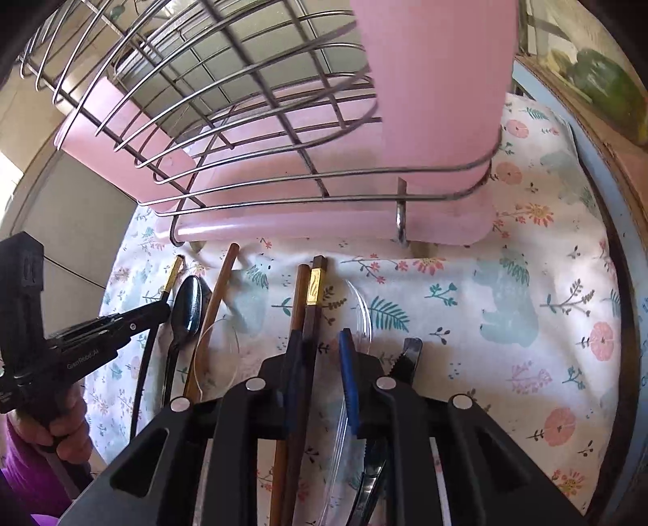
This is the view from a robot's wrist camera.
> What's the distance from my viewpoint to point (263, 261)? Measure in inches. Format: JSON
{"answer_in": 7}
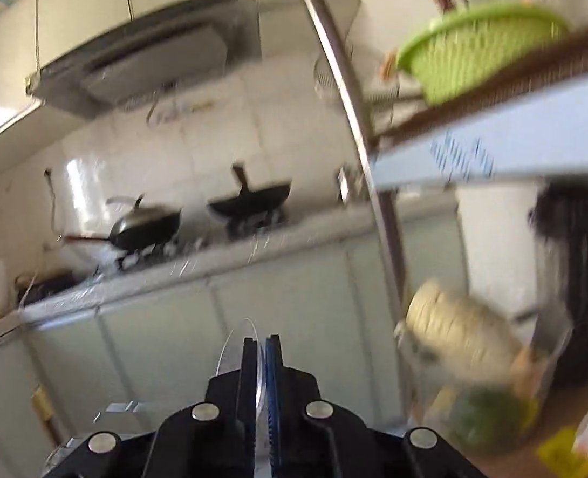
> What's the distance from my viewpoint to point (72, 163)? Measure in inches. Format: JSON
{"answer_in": 54}
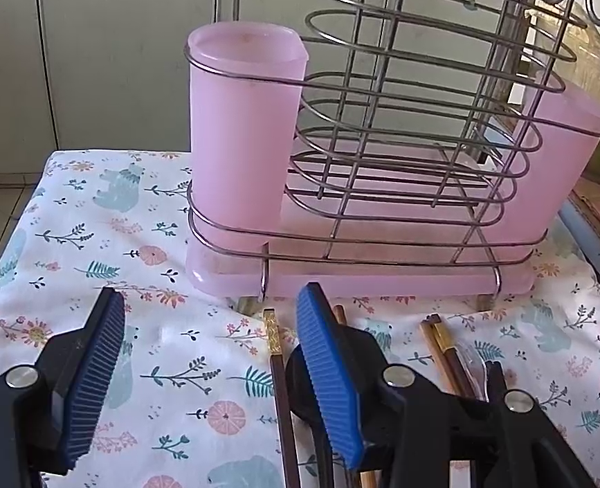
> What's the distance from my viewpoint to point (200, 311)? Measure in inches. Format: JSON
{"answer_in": 10}
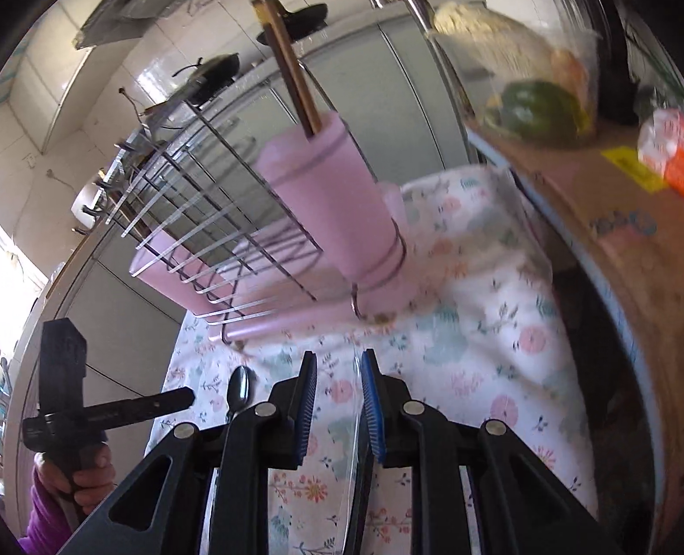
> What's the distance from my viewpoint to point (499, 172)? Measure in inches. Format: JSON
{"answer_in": 11}
